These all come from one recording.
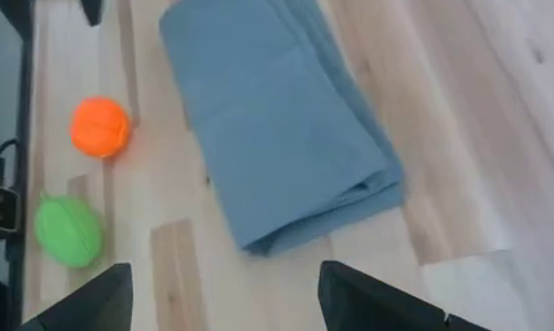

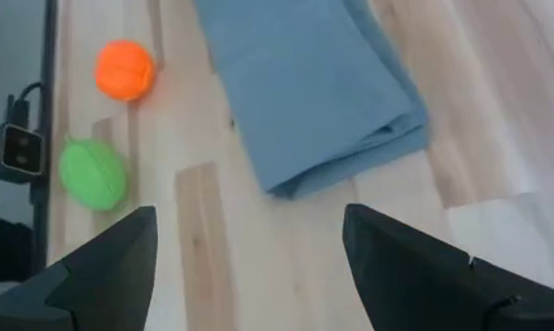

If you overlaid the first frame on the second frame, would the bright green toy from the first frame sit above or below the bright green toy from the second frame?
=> Below.
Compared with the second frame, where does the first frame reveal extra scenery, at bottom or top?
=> Top.
